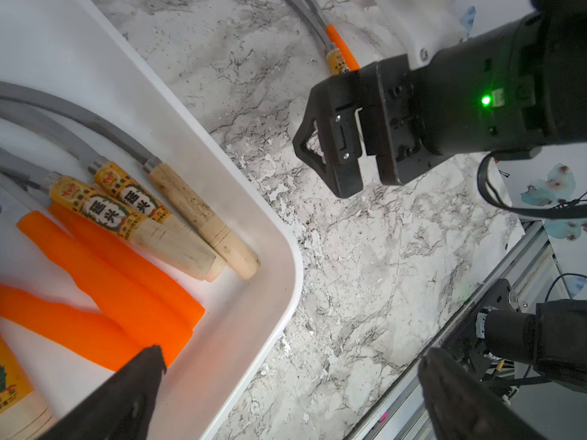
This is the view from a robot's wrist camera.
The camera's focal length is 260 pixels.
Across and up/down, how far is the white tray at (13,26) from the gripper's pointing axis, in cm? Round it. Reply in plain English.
The in-plane displacement from the gripper axis to the white tray at (13,26) amounts to 23 cm to the left and 12 cm up.
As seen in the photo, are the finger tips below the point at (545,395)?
No.
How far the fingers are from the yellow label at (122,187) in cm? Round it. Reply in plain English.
Something like 20 cm.
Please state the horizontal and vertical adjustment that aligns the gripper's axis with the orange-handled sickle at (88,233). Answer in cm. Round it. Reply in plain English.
The alignment correction needed for the orange-handled sickle at (88,233) in the tool frame is 15 cm to the left and 2 cm down.
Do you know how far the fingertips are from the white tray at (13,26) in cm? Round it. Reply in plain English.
About 33 cm from the white tray.
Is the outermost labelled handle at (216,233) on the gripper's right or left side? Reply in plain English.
Going by the photo, left.
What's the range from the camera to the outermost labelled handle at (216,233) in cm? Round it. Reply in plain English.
The outermost labelled handle at (216,233) sits about 25 cm away.
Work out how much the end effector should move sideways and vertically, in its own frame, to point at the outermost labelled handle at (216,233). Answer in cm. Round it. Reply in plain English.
In the tool frame, pointing the fingers straight at the outermost labelled handle at (216,233) calls for a shift of 6 cm to the left and 4 cm down.
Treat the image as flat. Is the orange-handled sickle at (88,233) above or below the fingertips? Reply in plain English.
In the image, the orange-handled sickle at (88,233) is above the fingertips.
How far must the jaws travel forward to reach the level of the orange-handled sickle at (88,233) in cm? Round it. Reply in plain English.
Something like 11 cm.
